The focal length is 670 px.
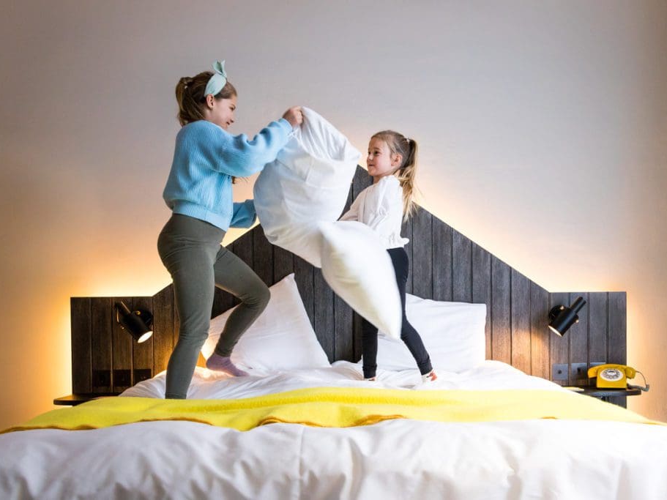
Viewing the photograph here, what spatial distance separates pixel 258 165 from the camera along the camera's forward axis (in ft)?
7.14

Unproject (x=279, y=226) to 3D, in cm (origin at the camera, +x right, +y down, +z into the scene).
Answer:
(-19, -8, 231)

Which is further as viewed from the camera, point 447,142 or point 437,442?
point 447,142

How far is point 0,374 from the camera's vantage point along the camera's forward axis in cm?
332

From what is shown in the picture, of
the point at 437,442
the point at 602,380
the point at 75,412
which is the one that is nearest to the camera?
the point at 437,442

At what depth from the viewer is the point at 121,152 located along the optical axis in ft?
10.9

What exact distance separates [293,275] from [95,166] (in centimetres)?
112

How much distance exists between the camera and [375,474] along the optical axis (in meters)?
1.24

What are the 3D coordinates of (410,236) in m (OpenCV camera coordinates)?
(0.37, -0.06, 3.21)

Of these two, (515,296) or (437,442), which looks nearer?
(437,442)

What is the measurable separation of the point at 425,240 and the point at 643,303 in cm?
117

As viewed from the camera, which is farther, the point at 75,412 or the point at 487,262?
the point at 487,262

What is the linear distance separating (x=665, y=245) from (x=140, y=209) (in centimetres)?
262

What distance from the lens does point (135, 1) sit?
132 inches

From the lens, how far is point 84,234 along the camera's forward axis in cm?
331

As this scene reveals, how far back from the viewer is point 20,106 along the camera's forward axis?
131 inches

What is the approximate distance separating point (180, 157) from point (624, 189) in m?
2.29

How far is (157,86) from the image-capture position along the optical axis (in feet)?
11.0

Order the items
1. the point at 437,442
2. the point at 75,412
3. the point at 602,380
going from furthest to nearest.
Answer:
1. the point at 602,380
2. the point at 75,412
3. the point at 437,442

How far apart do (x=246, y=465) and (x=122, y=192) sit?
7.64 ft

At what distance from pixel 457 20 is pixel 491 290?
4.51ft

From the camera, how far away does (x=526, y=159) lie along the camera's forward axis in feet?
11.1

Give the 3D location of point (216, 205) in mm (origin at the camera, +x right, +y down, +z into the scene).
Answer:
(-391, -149, 2258)
